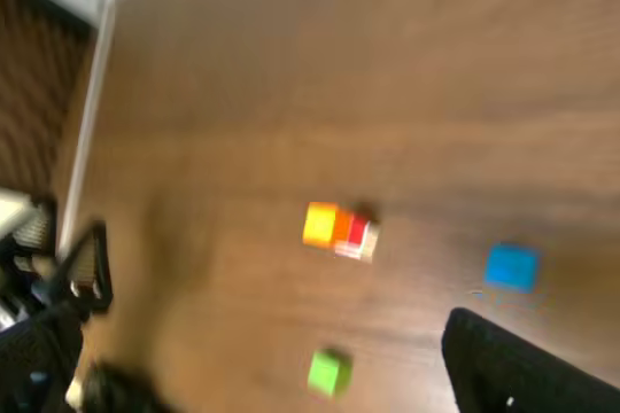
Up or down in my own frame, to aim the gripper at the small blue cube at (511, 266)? Move the gripper down.
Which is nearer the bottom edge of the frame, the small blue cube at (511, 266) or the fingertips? The fingertips are closer to the bottom edge than the small blue cube at (511, 266).
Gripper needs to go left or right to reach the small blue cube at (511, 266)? Right, no doubt.
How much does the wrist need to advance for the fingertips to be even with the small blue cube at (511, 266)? 135 mm forward.
